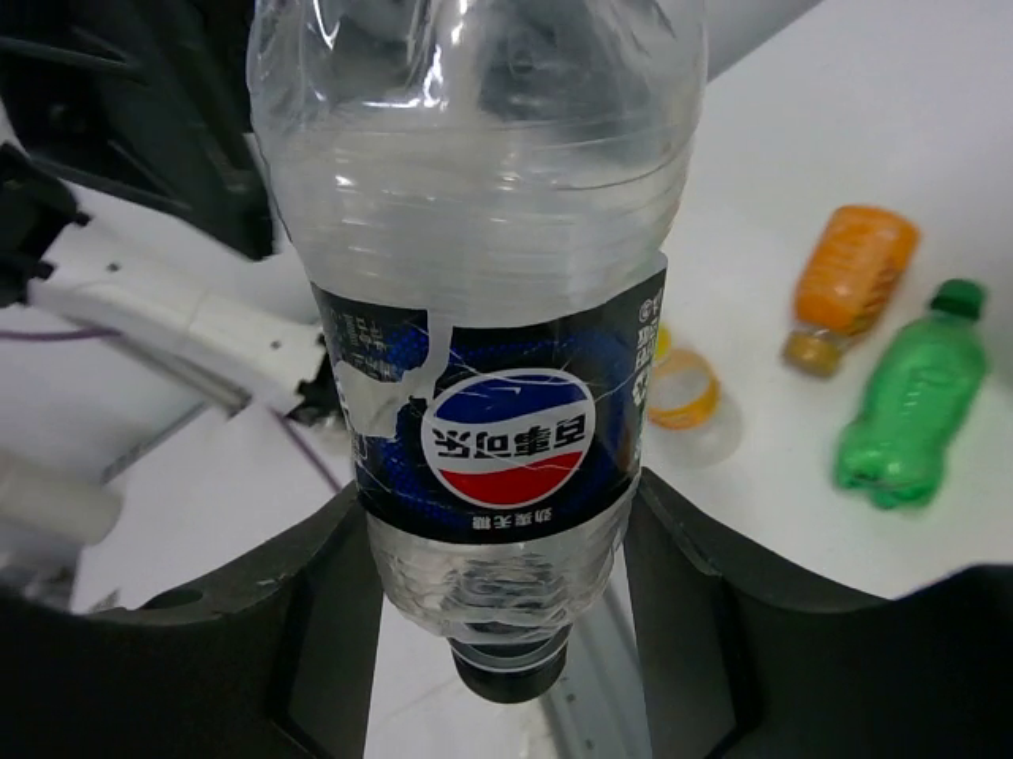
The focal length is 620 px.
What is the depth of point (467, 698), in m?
0.47
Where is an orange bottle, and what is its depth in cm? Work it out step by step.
Location: (866, 245)
Edges: (804, 371), (884, 211)
Size in the image = √((884 - 804)² + (371 - 211)²) = 179 px
True size ≈ 12.1 cm
Depth = focal length · true size / size in the image = 620 · 12.1 / 179 = 41.9 cm
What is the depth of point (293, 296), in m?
0.84
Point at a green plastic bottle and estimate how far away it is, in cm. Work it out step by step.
Location: (923, 386)
Edges: (870, 500), (977, 287)
Size in the image = √((977 - 870)² + (500 - 287)²) = 238 px
True size ≈ 15.8 cm
Depth = focal length · true size / size in the image = 620 · 15.8 / 238 = 41.2 cm
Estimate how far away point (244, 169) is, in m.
0.11
